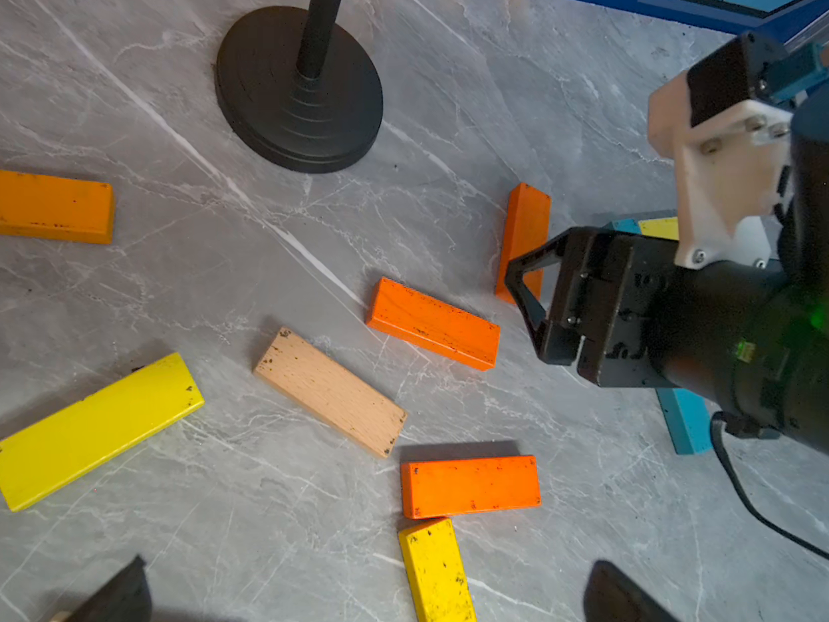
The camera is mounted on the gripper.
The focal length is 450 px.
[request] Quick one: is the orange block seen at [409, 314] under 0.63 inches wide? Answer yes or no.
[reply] no
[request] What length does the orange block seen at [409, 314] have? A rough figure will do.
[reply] 4 inches
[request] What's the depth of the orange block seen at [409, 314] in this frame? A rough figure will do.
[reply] 11 inches
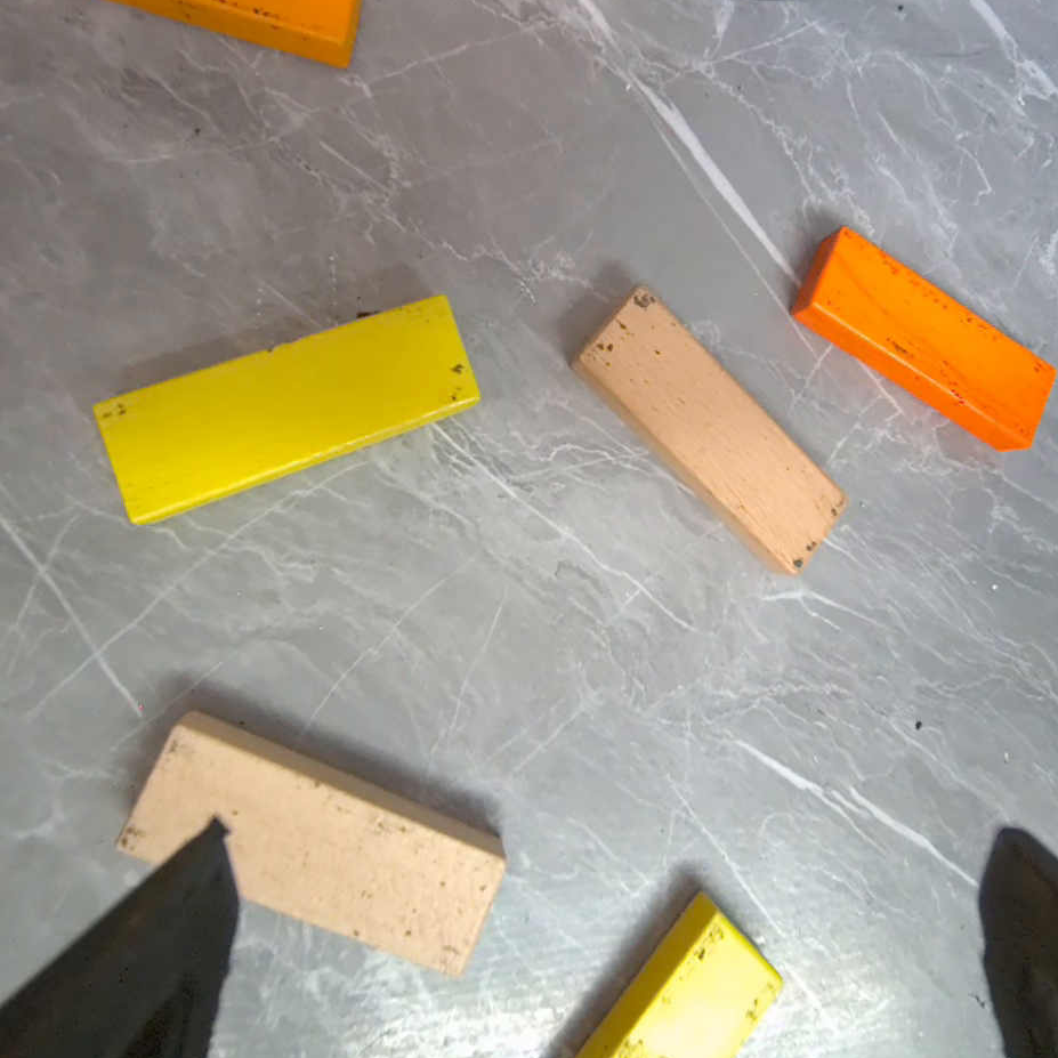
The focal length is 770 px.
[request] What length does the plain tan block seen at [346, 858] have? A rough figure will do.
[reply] 3 inches
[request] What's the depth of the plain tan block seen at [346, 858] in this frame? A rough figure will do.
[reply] 7 inches
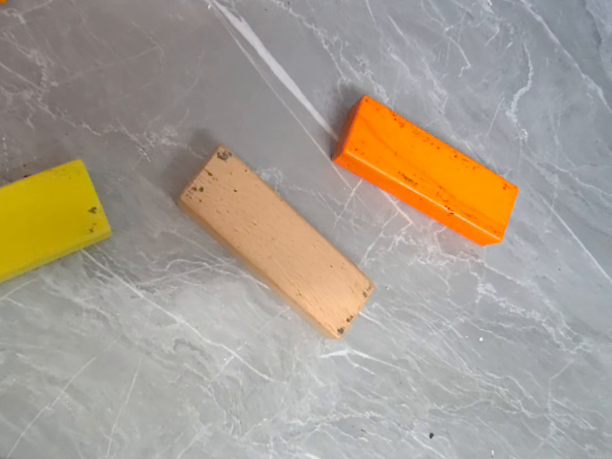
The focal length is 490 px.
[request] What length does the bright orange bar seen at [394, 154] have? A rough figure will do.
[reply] 4 inches
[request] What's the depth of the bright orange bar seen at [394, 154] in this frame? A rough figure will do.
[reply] 9 inches
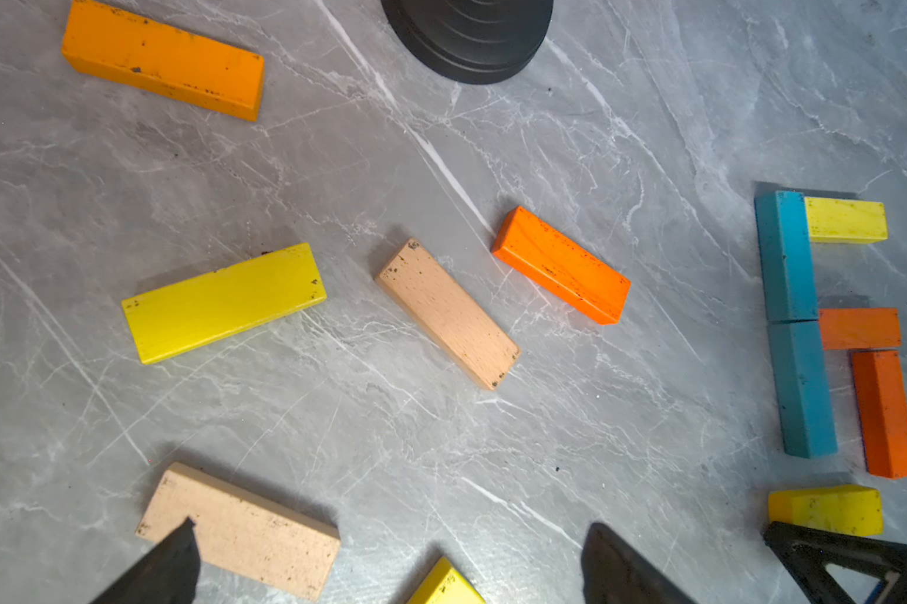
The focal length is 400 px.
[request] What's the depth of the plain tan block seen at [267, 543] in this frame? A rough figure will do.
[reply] 7 inches
